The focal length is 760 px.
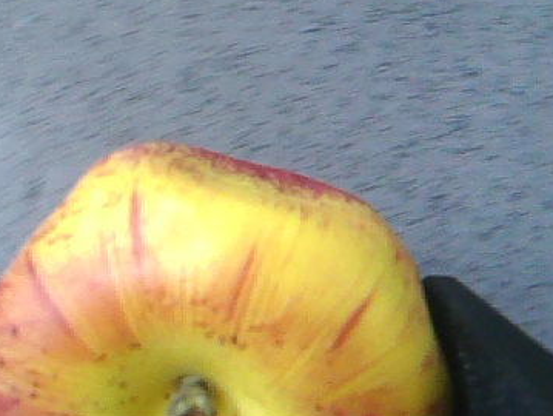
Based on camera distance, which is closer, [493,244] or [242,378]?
[242,378]

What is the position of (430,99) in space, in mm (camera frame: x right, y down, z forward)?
(61, -43, 304)

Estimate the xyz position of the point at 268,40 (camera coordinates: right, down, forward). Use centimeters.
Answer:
(-0.3, -6.8, 30.5)

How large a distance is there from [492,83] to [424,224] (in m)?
0.07

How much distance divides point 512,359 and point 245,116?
0.22 meters

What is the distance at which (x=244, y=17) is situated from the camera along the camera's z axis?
307 millimetres

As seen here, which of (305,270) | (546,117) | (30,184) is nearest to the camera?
(305,270)

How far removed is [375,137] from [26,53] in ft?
0.47

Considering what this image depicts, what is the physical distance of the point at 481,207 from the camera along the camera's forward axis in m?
0.30

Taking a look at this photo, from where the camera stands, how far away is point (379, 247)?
93mm

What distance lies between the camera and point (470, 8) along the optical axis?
1.033ft

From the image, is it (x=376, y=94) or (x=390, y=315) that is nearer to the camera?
(x=390, y=315)

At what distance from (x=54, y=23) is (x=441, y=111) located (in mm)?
159

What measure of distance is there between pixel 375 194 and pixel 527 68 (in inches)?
3.23

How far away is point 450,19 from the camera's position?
0.31 metres

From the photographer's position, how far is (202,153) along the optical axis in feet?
0.33

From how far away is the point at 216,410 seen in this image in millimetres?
91

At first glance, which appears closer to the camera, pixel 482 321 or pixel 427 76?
pixel 482 321

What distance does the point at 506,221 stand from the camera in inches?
11.61

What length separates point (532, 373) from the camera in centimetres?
8.7

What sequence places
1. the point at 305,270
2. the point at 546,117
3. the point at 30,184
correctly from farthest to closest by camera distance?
1. the point at 546,117
2. the point at 30,184
3. the point at 305,270

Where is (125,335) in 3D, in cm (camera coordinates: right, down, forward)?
(-1.7, 1.4, 8.8)

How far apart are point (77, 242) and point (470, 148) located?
0.23 meters
